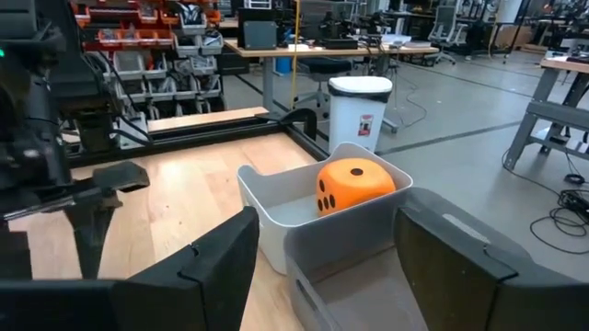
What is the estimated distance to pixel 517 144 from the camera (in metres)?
2.257

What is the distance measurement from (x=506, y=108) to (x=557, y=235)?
2428mm

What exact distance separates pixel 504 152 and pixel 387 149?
3.345 feet

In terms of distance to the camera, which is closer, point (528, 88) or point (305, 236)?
point (305, 236)

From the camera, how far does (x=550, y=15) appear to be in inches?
202.97

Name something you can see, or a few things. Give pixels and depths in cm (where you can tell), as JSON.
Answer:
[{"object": "grey plastic bin", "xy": [304, 216]}, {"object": "orange soft die", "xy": [354, 184], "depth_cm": 35.2}]

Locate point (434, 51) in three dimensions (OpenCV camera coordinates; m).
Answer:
(1.221, -1.016, 2.605)

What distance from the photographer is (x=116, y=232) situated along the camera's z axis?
386 millimetres

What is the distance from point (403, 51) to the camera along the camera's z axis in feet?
8.234

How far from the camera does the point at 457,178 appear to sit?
2.152 meters

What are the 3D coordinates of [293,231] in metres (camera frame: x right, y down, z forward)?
(-0.003, 0.061, 0.283)

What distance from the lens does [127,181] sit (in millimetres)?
268

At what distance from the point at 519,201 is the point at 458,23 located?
4830 mm

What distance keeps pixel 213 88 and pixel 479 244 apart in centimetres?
222.4

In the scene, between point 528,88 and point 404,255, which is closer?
point 404,255

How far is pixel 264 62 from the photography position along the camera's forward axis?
2.548 m

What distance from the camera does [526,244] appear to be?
62.37 inches

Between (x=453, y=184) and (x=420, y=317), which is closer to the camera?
(x=420, y=317)
